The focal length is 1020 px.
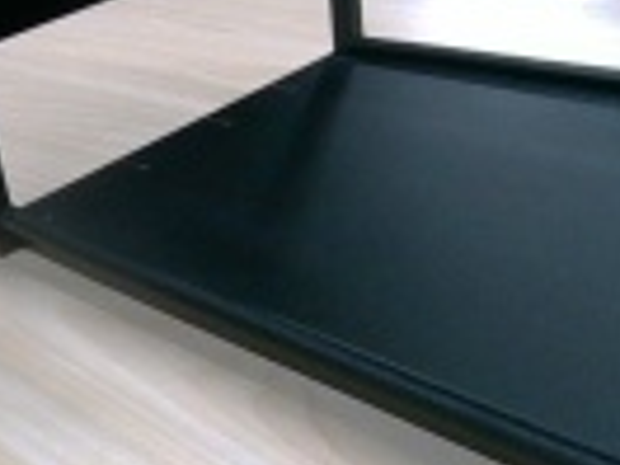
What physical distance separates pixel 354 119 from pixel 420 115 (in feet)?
0.081

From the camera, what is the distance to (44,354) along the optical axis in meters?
0.300

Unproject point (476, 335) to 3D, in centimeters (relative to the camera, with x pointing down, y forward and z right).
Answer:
(2.8, 28.6, 4.2)

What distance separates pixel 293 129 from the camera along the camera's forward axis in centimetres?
41.7

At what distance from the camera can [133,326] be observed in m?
0.311

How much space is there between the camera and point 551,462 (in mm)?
245

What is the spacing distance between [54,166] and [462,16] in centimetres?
23.8

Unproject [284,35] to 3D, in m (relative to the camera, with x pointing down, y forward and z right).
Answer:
(-0.103, 0.548, -0.016)

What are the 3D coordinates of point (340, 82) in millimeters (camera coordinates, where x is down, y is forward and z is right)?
(-64, 457, 11)

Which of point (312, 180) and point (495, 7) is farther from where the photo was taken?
point (495, 7)

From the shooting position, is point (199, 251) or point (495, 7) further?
point (495, 7)

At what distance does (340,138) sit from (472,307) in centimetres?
12.5

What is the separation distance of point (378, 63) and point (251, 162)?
0.348ft

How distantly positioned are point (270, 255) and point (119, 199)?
0.074 metres

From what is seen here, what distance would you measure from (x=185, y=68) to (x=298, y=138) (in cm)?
13.1

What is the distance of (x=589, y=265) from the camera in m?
0.315

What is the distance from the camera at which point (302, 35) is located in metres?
0.545

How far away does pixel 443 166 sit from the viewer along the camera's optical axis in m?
0.378

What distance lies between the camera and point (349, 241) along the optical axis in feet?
1.098

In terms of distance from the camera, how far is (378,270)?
318 millimetres
